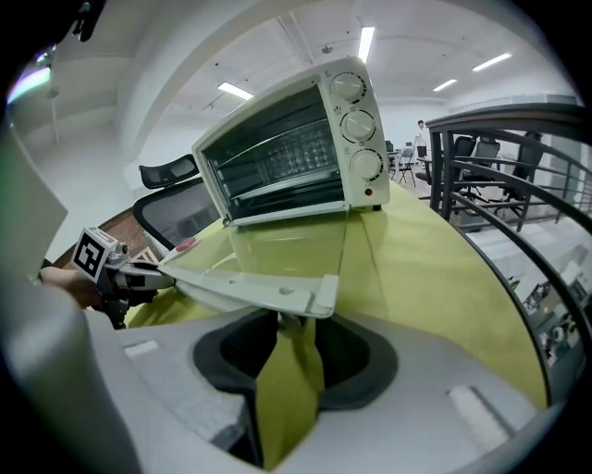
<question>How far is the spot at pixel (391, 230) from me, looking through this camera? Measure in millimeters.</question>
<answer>Depth: 192 mm.</answer>
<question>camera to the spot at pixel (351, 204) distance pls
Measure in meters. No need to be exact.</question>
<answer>Roughly 0.25 m from the viewpoint.</answer>
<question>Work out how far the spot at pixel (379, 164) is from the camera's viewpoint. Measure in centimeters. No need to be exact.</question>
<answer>That's 19 cm.</answer>
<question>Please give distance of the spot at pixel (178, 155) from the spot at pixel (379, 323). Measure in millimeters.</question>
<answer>3757 mm</answer>
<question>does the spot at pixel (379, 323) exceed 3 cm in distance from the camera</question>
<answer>yes</answer>
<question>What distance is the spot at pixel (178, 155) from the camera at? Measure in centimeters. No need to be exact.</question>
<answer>The camera is 218 cm from the spot at pixel (178, 155).</answer>
